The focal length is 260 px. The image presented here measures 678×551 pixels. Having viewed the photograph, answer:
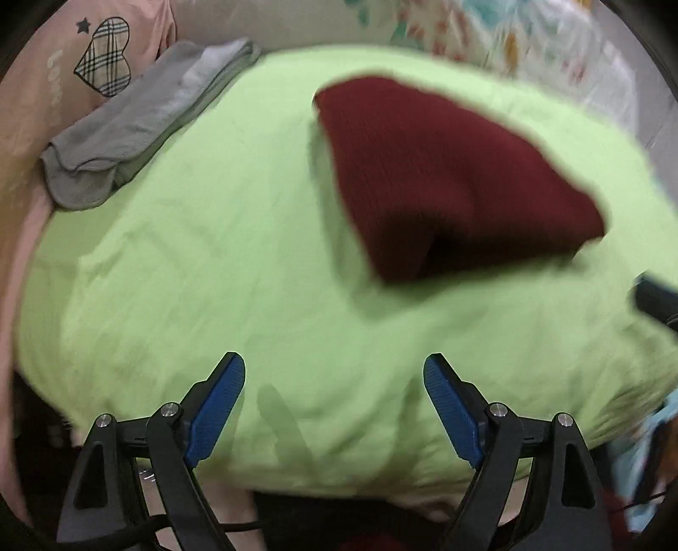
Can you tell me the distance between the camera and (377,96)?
0.175m

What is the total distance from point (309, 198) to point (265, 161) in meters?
0.082

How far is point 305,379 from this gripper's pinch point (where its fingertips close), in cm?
2.3

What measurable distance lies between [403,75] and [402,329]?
1.581 ft

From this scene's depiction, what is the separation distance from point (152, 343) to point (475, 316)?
0.701 ft

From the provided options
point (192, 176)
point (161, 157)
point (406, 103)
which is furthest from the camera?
point (161, 157)

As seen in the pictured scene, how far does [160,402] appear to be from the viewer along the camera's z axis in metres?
0.129

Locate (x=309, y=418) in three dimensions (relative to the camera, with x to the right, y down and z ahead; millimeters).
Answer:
(-13, 72, 128)

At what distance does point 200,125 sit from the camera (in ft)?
1.019

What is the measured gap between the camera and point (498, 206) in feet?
0.423

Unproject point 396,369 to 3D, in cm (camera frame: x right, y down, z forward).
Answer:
(3.5, 4.6, 13.6)

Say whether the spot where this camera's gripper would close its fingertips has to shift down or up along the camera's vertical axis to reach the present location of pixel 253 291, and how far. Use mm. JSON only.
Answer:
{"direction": "up", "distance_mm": 31}

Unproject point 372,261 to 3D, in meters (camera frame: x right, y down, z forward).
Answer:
(0.023, -0.014, 0.153)

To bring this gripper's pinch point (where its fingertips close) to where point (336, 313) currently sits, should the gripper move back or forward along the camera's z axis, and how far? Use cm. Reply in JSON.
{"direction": "forward", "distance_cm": 2.4}

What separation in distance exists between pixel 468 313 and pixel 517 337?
0.040m

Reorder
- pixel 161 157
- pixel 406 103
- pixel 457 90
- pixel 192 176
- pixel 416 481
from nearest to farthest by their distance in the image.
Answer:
pixel 416 481, pixel 406 103, pixel 192 176, pixel 161 157, pixel 457 90

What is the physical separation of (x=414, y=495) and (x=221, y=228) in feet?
0.771

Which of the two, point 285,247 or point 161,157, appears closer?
point 285,247

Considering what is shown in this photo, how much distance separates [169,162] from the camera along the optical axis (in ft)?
0.863

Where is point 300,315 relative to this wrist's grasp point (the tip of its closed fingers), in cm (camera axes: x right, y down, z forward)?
(-1.9, -1.7, 2.4)

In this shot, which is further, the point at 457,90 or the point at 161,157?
the point at 457,90

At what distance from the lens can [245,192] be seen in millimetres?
214

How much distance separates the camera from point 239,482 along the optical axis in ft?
0.423

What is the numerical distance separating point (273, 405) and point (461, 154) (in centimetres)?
18.0

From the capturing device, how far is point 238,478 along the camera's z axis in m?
0.127

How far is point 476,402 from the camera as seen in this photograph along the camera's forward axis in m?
0.075

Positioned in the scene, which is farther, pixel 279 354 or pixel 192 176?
pixel 192 176
